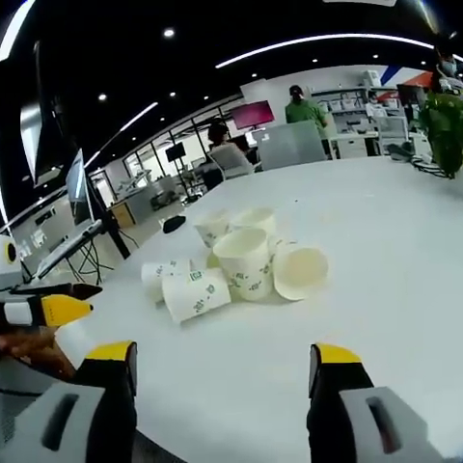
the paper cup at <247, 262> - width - 6 centimetres
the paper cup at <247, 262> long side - 10 centimetres
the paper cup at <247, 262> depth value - 24 centimetres
